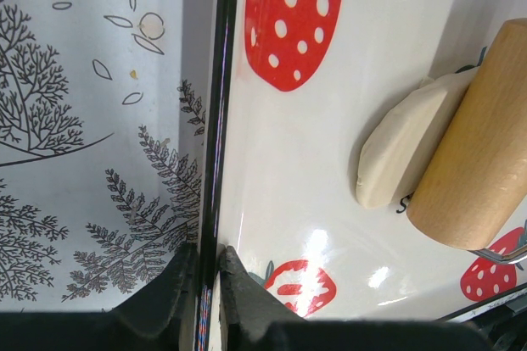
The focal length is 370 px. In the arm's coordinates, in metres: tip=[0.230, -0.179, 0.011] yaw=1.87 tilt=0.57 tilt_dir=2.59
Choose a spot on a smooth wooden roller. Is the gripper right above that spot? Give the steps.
Smooth wooden roller: pixel (507, 131)
Spot straight below the gripper: (206, 253)
Offset right in the picture ≈ 0.121 m
Offset up in the picture ≈ 0.045 m
Picture right, in the arm's axes = (cos(yaw), sin(yaw)) = (cos(1.87), sin(1.87)) = (-0.295, 0.956)
Picture up, in the arm's axes = (-sin(yaw), cos(yaw)) = (-0.956, -0.295)
Move = offset right × picture right + offset up × picture up = 0.121 × (-0.295, 0.956) + 0.045 × (-0.956, -0.295) = (-0.079, 0.102) m
New position = tip + move = (0.230, -0.179) + (-0.079, 0.102) = (0.151, -0.077) m
Distance to move = √((-0.079)² + 0.102²) = 0.129 m
Lined up (within 0.02 m)? 0.129 ≥ 0.02, so no
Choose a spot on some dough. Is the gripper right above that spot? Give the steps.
Dough: pixel (403, 142)
Spot straight below the gripper: (206, 253)
Offset right in the picture ≈ 0.095 m
Offset up in the picture ≈ 0.037 m
Picture right, in the arm's axes = (cos(yaw), sin(yaw)) = (cos(1.87), sin(1.87)) = (-0.295, 0.956)
Picture up, in the arm's axes = (-sin(yaw), cos(yaw)) = (-0.956, -0.295)
Move = offset right × picture right + offset up × picture up = 0.095 × (-0.295, 0.956) + 0.037 × (-0.956, -0.295) = (-0.063, 0.080) m
New position = tip + move = (0.230, -0.179) + (-0.063, 0.080) = (0.167, -0.099) m
Distance to move = √((-0.063)² + 0.080²) = 0.102 m
Lined up (within 0.02 m)? 0.102 ≥ 0.02, so no
